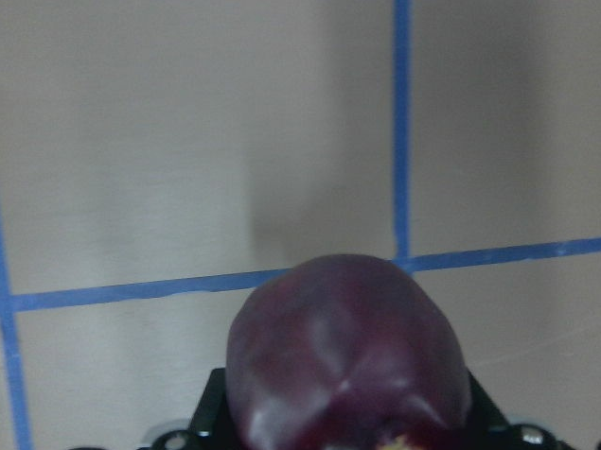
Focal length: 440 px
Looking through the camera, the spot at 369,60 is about 25.6cm away.
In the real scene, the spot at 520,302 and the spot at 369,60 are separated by 18.1cm, point to point.
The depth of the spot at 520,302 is 28.6cm.
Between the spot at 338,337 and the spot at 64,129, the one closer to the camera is the spot at 338,337.
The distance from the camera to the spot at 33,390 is 26.9cm.
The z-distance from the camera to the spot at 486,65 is 26.2cm.
